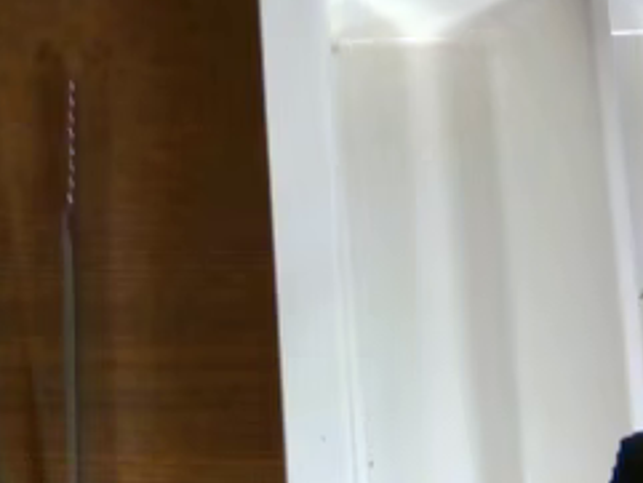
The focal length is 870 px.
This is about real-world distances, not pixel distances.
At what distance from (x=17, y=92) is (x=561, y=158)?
167 millimetres

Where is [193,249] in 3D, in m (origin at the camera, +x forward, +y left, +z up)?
(0.271, 0.041, -0.002)

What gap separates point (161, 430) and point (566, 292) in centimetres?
12.7

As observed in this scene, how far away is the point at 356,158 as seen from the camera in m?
0.28

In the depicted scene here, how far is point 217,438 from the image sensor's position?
26.9 centimetres

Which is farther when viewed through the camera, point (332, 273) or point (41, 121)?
point (41, 121)

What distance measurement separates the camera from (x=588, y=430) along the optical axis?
25.7cm

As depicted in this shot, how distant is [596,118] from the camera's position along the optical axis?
244 millimetres

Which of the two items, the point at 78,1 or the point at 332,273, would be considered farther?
the point at 78,1

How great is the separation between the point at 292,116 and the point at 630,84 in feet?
0.42

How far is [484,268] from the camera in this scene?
0.28 meters

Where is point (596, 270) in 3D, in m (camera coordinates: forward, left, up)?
(0.248, -0.073, -0.007)

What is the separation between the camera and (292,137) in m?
0.23

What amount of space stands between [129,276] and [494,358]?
0.383 feet

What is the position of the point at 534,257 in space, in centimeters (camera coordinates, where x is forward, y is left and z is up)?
(27.6, -6.4, -0.4)

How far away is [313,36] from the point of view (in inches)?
9.03

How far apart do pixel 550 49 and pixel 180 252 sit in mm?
126

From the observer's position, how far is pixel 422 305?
280 mm

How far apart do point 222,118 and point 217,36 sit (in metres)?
0.03

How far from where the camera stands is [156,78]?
272 millimetres
